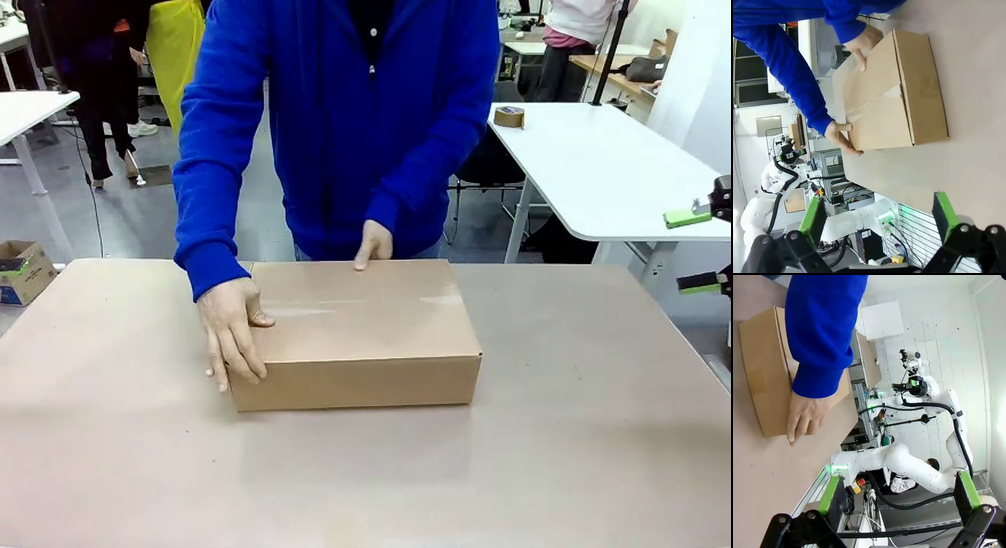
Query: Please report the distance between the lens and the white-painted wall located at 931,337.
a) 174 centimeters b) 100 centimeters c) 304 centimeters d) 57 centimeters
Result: c)
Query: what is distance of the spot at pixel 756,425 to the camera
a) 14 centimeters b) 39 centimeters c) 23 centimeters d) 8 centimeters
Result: b)
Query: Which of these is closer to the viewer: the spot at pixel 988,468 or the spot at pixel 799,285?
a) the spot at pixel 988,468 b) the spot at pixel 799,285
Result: b)
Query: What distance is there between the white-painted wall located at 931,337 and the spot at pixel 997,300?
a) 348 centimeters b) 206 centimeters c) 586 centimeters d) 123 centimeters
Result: d)
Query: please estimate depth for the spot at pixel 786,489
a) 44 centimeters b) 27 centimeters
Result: a)
